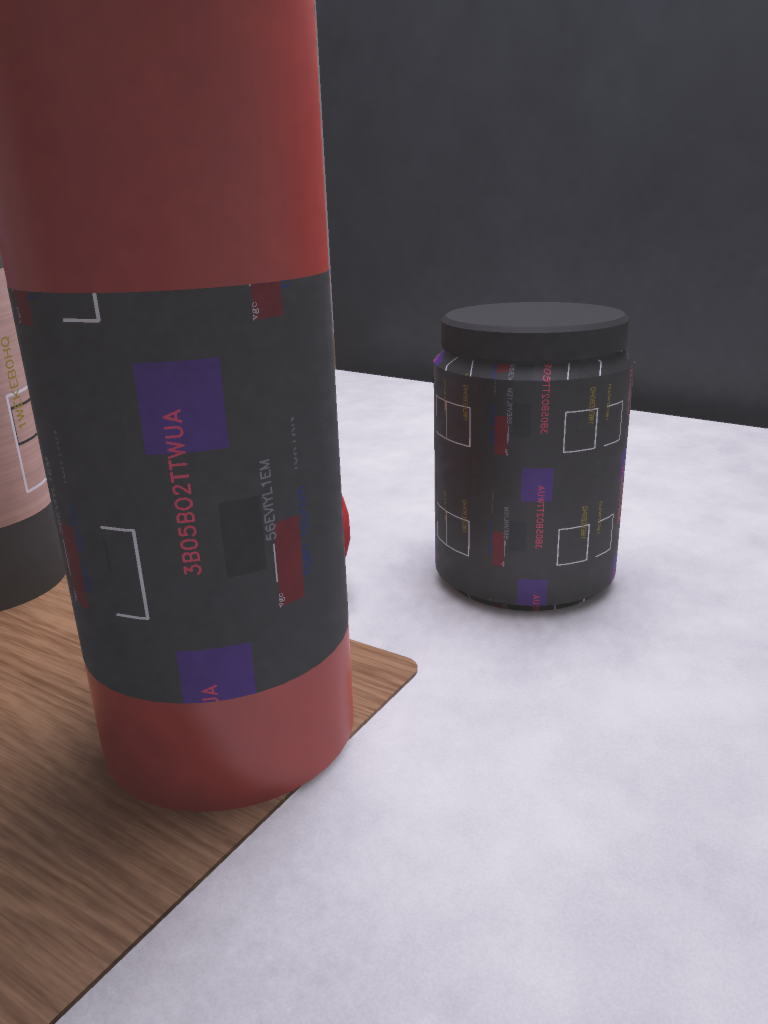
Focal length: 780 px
Question: Who's farther from the camera here, the jar at pixel [530, 451] or the point at [322, 212]? Tell me briefly.
Answer: My answer is the jar at pixel [530, 451].

Question: At what distance from the camera does the point at [90, 469] appear (cm)? Tell me briefly.
Answer: That's 20.3 centimetres.

Question: Say the depth of the point at [43, 25]. Measure in cm. Tell me briefly.
Answer: It's about 16.4 centimetres away.

Question: Is the point at [303, 126] nearer to the point the photo was taken from than the point at [609, 440]? (yes/no)
Answer: Yes

Question: Is the point at [618, 334] nearer to the point the photo was taken from than the point at [133, 218]? (yes/no)
Answer: No

Question: Based on this photo, what's the distance between the point at [303, 126] and the jar at pixel [530, 451] (cm)? Tell me briefly.
Answer: Around 16.4 centimetres, point to point.

Question: How far are the point at [609, 440] and the point at [43, 25] from each other (cm)? Tell me briefly.
Answer: The distance is about 24.4 centimetres.

